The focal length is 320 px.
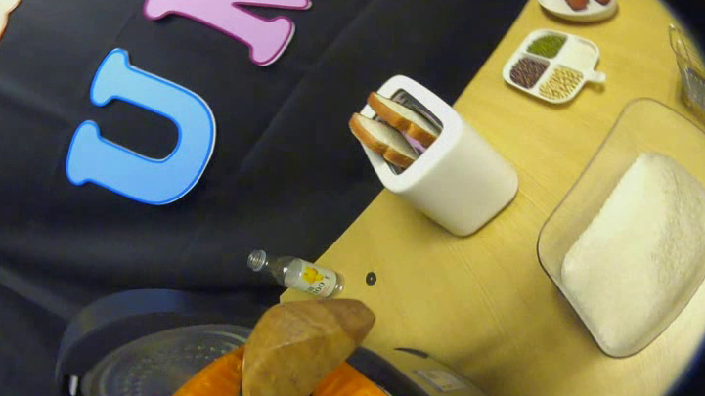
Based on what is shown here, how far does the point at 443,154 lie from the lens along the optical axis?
322mm

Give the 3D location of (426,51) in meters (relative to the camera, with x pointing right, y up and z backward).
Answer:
(0.173, 0.337, -0.573)

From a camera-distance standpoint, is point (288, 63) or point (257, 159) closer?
point (288, 63)

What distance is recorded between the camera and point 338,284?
597 mm

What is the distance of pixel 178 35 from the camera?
426 mm

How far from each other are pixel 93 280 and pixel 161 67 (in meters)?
0.58

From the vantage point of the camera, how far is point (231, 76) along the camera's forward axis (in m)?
0.50

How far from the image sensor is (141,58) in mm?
421

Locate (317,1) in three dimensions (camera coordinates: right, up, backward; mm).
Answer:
(-36, 410, -470)

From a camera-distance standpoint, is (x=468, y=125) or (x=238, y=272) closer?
(x=468, y=125)

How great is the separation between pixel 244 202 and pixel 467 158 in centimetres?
46.9

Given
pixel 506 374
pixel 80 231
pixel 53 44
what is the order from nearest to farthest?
pixel 506 374, pixel 53 44, pixel 80 231

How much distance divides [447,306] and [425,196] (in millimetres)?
180

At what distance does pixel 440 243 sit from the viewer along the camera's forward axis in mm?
472

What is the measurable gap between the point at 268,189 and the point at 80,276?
1.733 feet

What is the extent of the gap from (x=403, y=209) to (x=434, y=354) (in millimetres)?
301

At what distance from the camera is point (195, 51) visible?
45.3cm

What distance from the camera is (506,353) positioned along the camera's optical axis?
0.964 feet

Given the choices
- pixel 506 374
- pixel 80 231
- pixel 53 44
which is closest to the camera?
pixel 506 374

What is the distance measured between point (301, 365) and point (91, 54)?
2.177 feet

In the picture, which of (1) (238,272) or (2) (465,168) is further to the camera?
(1) (238,272)

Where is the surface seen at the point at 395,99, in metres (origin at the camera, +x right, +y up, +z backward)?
(0.071, 0.164, -0.445)

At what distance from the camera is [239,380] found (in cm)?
8.9
